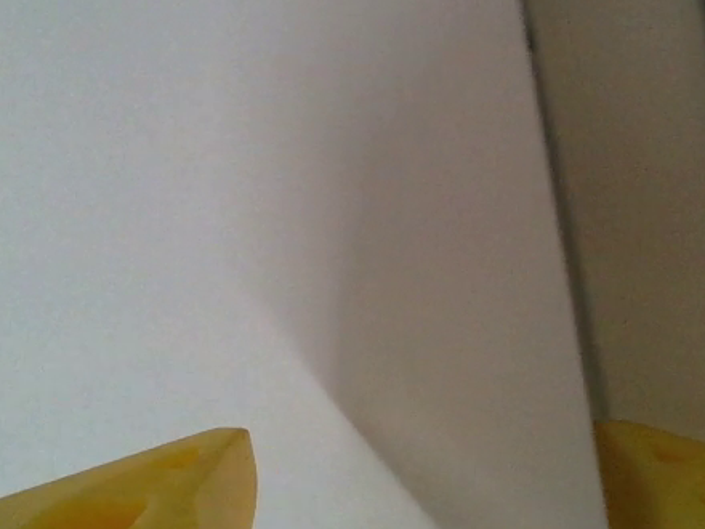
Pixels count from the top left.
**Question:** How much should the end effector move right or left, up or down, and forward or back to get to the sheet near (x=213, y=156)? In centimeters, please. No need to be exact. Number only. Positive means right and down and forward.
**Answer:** [-5, -2, 7]

